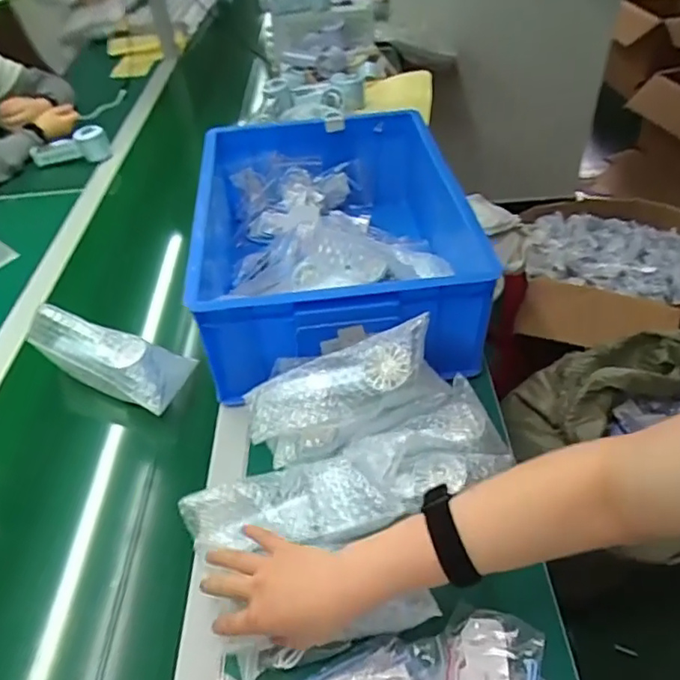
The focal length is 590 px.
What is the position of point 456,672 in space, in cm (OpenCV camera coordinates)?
(9.4, 26.9, 47.7)

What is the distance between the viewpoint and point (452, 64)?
154.0cm

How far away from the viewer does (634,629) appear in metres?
1.149

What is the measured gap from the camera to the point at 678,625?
1132 millimetres

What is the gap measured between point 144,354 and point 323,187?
1.438ft

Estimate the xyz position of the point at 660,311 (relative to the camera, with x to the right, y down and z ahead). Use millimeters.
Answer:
(718, -63, 1319)

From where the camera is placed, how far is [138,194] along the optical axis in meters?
1.349

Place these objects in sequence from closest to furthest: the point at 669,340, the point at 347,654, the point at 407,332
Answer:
the point at 347,654 → the point at 407,332 → the point at 669,340

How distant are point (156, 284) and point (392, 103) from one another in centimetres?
74.7

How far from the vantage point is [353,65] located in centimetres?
135.9

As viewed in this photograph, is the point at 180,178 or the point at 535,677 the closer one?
the point at 535,677

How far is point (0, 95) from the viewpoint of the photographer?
1.400m

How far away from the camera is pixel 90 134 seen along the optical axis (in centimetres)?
118.9

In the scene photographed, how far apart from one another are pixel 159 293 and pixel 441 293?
111.0cm

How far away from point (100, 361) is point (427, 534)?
47.1 cm

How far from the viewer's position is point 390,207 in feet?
3.459

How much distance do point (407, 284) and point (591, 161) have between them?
2.074 metres

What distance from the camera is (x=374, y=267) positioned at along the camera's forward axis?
66.4cm

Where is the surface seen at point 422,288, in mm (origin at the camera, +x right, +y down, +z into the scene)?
(87, -54, 622)

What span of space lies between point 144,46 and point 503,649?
61.20 inches

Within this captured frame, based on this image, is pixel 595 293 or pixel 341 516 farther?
pixel 595 293

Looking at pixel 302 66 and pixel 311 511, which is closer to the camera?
pixel 311 511

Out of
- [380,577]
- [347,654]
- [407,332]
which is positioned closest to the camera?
[380,577]
